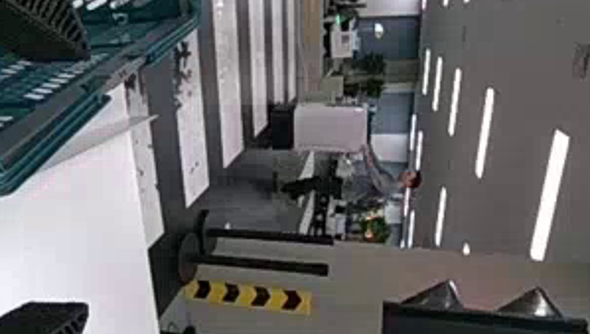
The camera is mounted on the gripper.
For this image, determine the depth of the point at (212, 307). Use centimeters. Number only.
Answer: 265.8
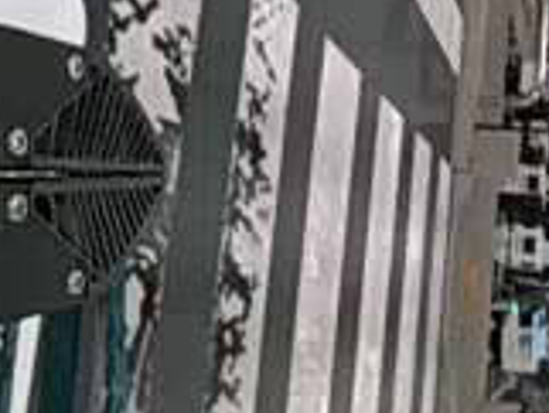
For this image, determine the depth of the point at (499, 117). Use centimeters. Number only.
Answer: 665.7
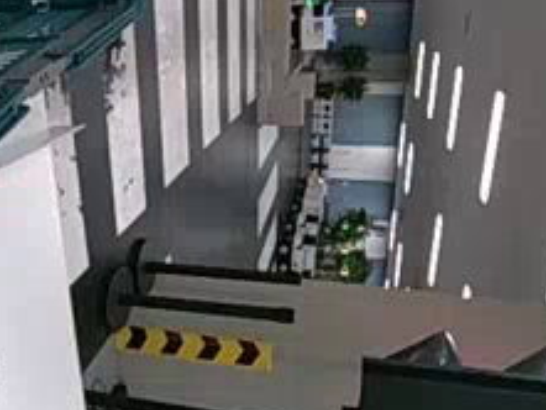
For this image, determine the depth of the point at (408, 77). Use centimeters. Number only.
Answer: 1384.3
